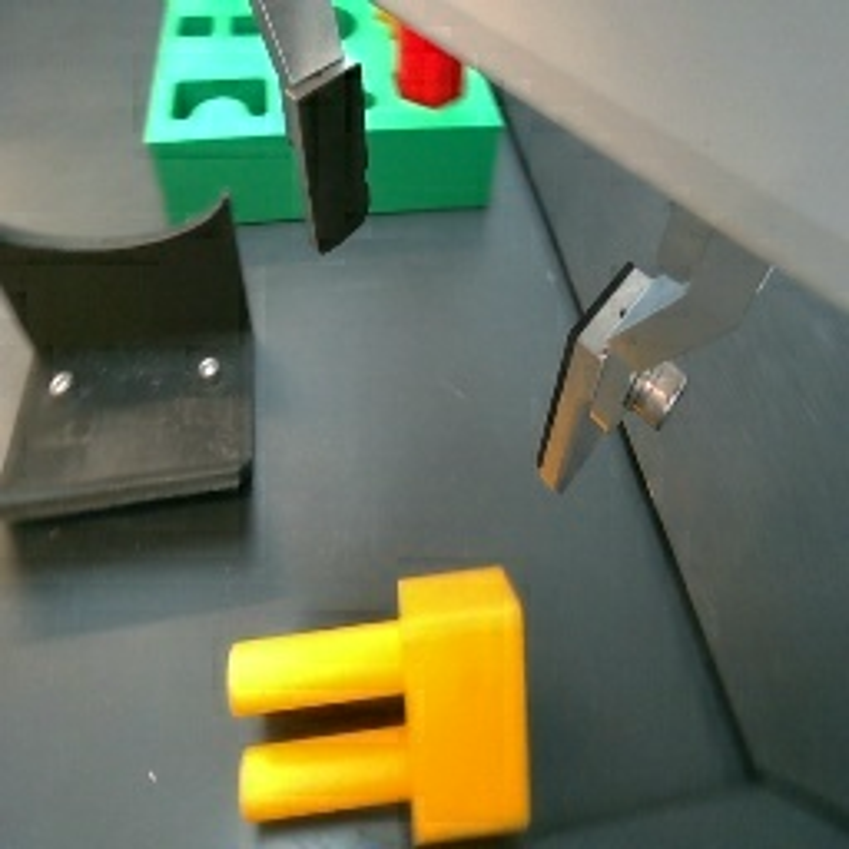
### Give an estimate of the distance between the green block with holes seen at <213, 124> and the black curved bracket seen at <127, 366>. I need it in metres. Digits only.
0.129

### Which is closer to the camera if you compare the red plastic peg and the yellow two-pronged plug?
yellow two-pronged plug

